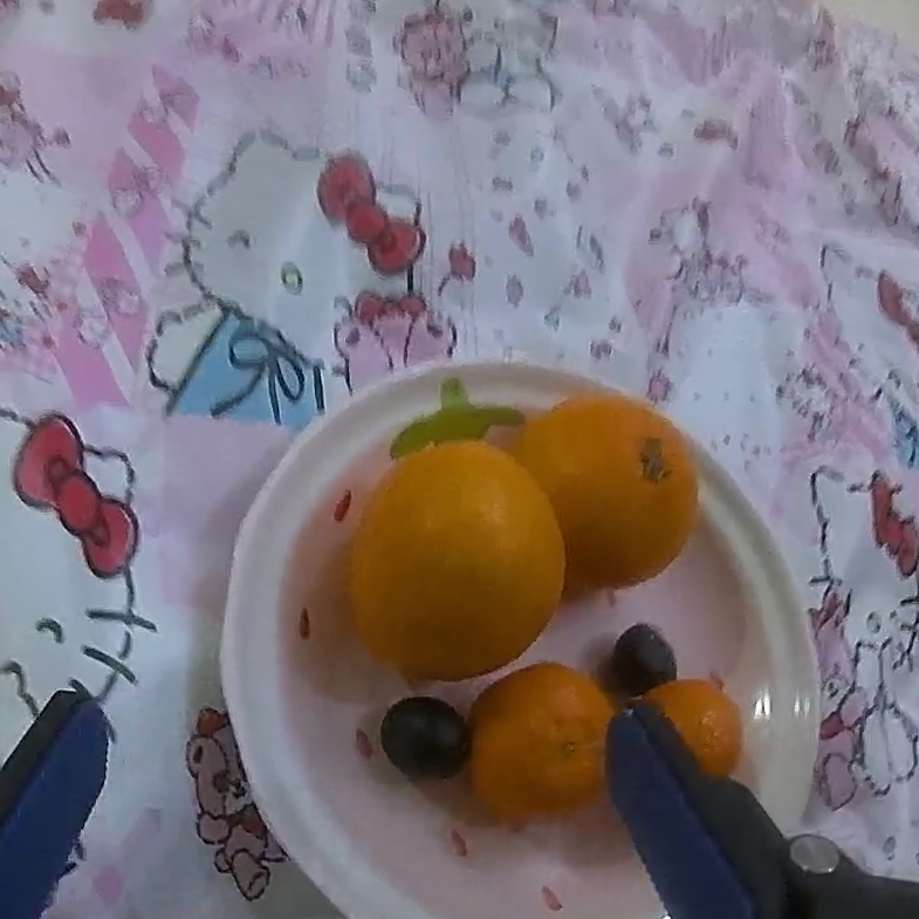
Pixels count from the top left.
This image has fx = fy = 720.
- Compare the depth of the dark fruit located at (423, 735) and the Hello Kitty cloth located at (203, 112). Which is farther?
- The Hello Kitty cloth
- Estimate the camera's range to the dark grape located at (644, 657). Roughly is fine.
- 21 centimetres
- Quick one: is the dark fruit located at (423, 735) under 4 centimetres wide? Return a boolean.
- True
